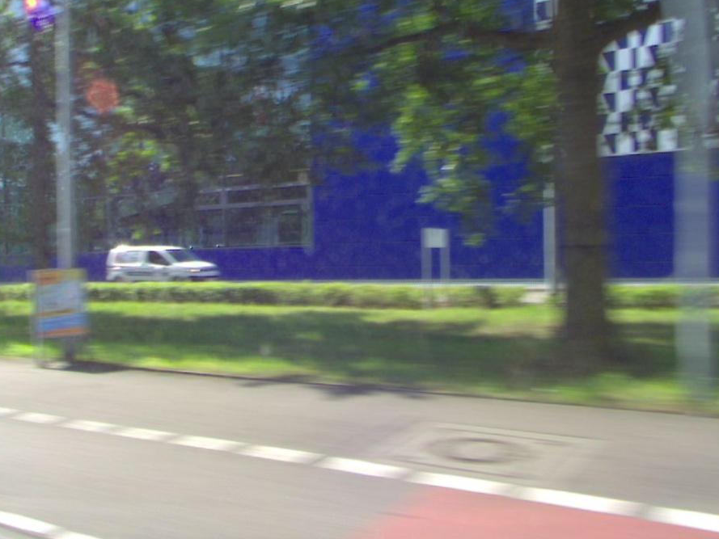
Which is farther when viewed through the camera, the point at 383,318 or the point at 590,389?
the point at 383,318

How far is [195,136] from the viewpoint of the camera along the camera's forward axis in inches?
645

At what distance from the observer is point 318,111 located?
15.5 m

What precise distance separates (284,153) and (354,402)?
9.38m

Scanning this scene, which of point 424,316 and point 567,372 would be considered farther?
point 424,316

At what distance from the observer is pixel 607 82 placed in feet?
31.3

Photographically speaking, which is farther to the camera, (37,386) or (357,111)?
(357,111)

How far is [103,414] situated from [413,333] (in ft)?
30.3

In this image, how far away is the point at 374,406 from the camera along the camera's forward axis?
24.7ft

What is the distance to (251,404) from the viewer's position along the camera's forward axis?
771 centimetres

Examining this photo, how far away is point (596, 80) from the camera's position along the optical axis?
949cm

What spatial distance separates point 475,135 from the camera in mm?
15485

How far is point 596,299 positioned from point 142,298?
693 inches

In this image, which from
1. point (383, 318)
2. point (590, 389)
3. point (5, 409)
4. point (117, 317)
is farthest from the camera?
point (117, 317)

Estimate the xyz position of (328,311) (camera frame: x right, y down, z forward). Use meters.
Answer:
(-0.82, 1.02, 20.11)

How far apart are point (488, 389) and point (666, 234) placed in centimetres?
2593

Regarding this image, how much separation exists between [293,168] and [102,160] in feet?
20.0

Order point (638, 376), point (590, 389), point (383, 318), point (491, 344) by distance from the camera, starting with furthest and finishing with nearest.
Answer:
1. point (383, 318)
2. point (491, 344)
3. point (638, 376)
4. point (590, 389)

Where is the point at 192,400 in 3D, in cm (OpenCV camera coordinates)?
(-170, 128, 792)

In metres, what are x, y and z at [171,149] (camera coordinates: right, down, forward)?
(-4.43, -2.71, 18.31)

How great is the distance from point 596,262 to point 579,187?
85 centimetres

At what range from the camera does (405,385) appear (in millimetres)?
8488

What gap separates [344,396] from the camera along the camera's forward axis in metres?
8.00
